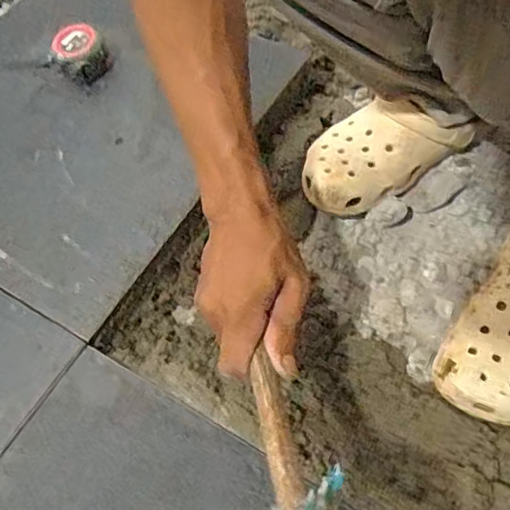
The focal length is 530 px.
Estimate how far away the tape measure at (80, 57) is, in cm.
59.5
